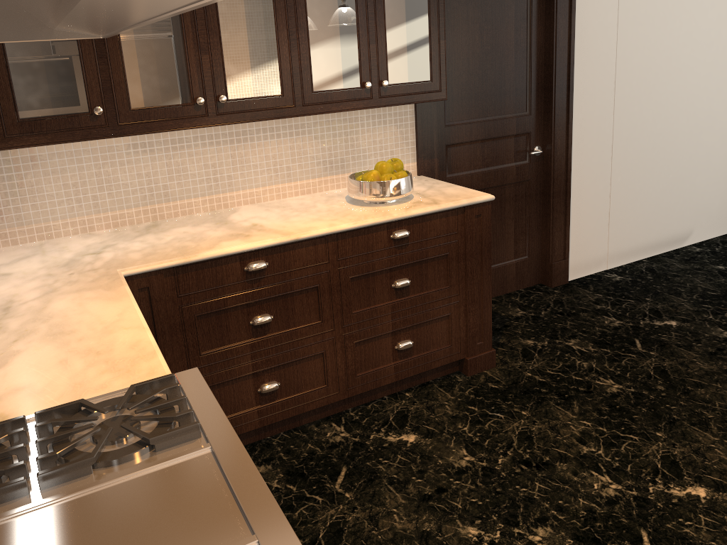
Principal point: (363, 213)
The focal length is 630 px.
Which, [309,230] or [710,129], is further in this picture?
[710,129]

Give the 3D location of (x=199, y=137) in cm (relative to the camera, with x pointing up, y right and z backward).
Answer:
(35, -75, -288)

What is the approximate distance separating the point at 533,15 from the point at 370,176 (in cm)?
169

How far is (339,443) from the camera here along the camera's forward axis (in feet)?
8.75

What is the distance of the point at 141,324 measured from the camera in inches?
69.2

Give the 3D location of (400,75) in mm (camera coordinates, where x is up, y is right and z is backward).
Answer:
(654, 174, -2975)

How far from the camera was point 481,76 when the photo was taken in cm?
368

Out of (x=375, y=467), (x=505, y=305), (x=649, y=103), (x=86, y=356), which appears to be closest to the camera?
(x=86, y=356)

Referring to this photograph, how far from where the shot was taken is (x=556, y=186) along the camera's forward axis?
4.01 meters

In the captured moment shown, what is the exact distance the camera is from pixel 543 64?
386 cm

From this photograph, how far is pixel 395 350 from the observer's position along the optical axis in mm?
2915

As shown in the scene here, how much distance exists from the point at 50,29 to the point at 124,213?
1.70m

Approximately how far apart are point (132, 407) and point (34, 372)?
0.40 metres

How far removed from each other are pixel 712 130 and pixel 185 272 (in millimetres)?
4075

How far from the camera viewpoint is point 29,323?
181 centimetres

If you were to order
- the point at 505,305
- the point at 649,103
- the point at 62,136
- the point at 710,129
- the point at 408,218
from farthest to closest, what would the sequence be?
the point at 710,129 → the point at 649,103 → the point at 505,305 → the point at 408,218 → the point at 62,136

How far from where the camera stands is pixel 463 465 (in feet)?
8.12

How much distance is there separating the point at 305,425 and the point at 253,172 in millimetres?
1202

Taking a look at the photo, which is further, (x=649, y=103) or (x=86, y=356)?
(x=649, y=103)

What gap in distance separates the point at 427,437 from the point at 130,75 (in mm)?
1910

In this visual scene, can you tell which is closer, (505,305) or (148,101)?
(148,101)

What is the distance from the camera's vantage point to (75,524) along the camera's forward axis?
3.32 ft

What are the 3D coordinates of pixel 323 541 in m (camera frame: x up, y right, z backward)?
(-1.12, -0.14, -2.14)
